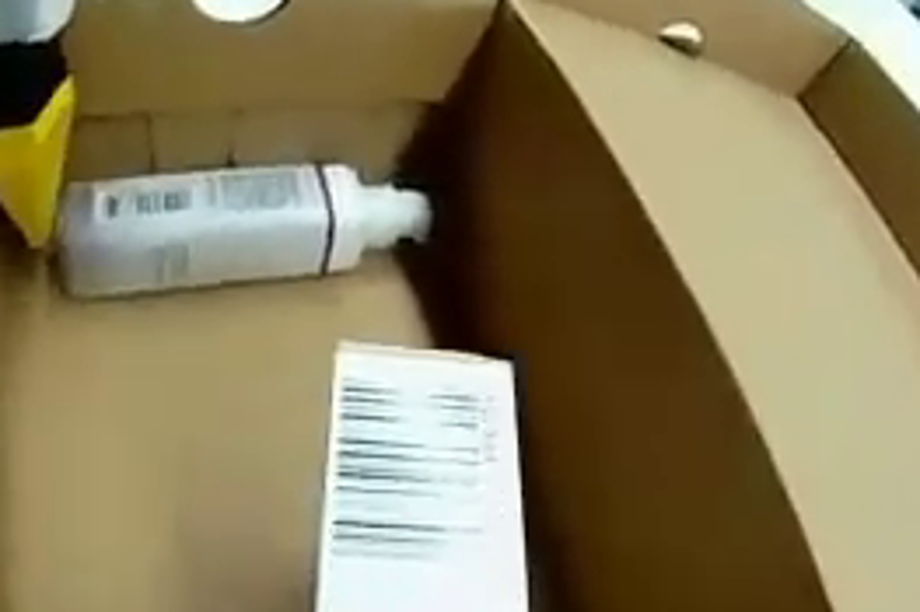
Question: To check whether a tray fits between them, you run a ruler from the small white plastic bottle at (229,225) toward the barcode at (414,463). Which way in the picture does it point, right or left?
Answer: right

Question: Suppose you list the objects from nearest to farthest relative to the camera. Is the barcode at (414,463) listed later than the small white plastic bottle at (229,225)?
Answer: no

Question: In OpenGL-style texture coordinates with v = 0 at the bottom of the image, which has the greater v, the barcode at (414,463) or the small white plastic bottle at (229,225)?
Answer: the small white plastic bottle

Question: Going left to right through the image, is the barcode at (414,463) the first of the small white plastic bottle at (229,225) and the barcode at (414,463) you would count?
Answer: no

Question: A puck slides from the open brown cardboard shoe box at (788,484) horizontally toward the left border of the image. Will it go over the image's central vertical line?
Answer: yes

